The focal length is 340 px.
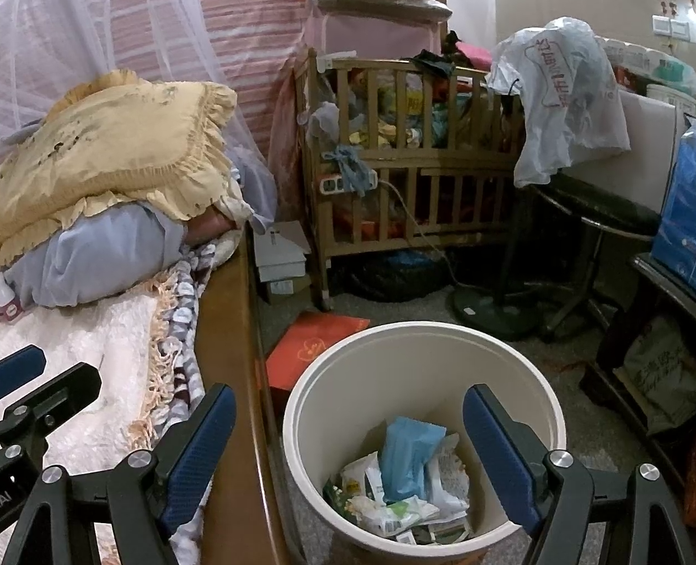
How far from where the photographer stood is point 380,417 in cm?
42.5

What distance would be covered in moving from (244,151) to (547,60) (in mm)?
833

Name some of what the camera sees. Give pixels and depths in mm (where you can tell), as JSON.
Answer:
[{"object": "cream waste bin", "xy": [331, 404], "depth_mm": 359}, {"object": "red box", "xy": [314, 349]}, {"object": "black stool", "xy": [595, 217], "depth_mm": 732}, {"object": "wooden crib", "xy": [413, 156], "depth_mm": 1000}, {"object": "blue wrapper", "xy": [411, 451], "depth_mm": 384}]

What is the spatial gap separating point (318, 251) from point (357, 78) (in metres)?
0.578

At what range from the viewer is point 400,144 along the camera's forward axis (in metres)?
0.971

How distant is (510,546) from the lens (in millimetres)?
479

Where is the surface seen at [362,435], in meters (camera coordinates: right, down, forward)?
(0.020, 0.204, 0.423)

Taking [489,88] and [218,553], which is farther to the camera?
[489,88]

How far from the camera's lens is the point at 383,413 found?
42.5cm

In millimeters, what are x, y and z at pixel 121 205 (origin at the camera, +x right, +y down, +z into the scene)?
(-349, -123, 432)

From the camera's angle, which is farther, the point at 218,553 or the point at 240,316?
the point at 240,316

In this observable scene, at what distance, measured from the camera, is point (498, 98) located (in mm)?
951

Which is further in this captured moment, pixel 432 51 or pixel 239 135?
pixel 432 51

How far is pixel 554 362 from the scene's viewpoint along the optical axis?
2.991 feet

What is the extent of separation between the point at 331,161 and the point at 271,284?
48.4 cm

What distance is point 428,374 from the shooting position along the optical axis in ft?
1.337

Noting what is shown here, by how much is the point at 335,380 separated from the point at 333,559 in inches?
17.64

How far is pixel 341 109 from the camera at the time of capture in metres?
0.876
